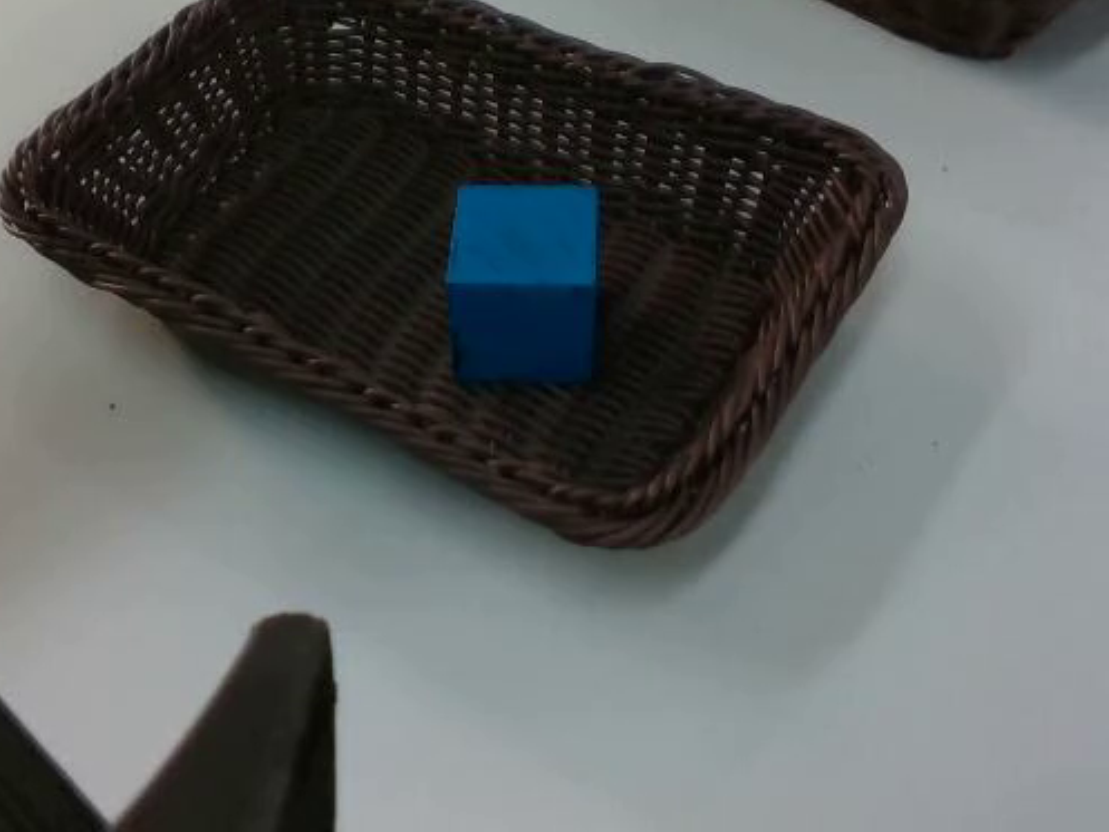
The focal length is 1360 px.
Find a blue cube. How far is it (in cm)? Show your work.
Location: (521, 279)
Endpoints: (522, 186), (522, 380)
Size in pixels = 380 - 186 = 194 px
True size ≈ 6.8 cm
Distance from the camera = focal length * true size / size in pixels = 1360 * 6.8 / 194 = 47.7 cm
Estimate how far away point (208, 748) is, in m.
0.09
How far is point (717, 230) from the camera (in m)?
0.51
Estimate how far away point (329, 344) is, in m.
0.50
